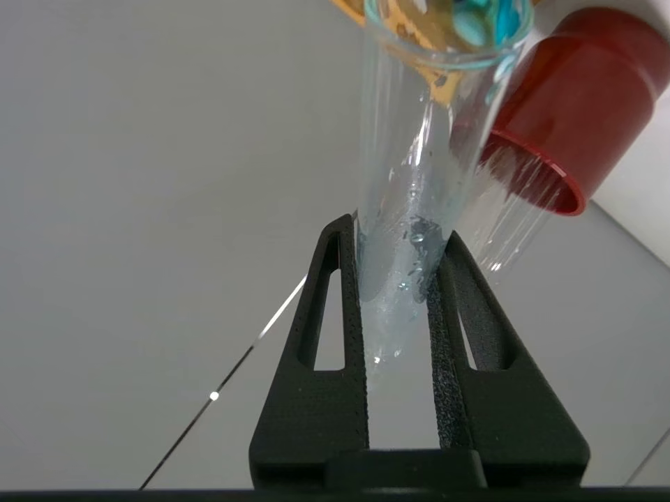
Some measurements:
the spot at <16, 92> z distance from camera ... 16.2 in.
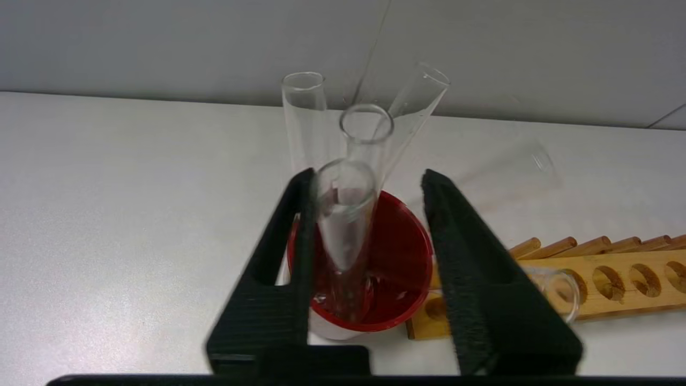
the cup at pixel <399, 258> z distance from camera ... 8.5 in.
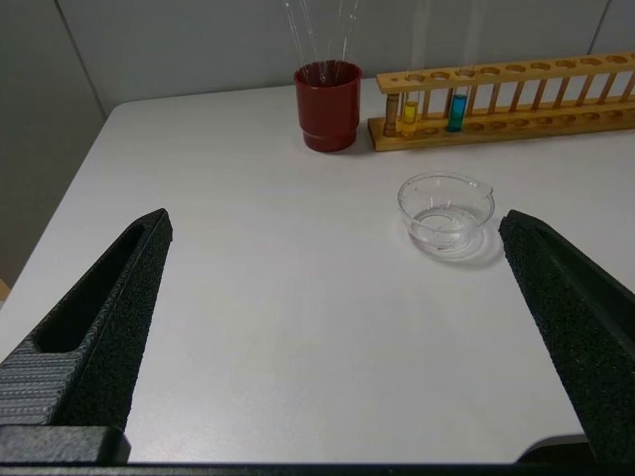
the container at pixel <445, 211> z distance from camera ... 17.4 in.
